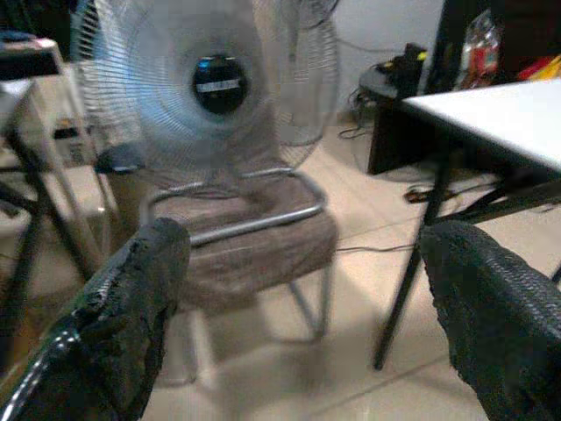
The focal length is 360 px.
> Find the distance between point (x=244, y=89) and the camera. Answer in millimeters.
569 mm
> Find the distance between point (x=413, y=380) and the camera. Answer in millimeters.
825 mm
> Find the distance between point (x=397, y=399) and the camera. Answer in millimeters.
804 mm
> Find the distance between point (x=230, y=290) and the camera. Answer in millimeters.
645 mm
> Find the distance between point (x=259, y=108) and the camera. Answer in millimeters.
601 mm
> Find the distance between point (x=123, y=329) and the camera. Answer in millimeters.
63 mm
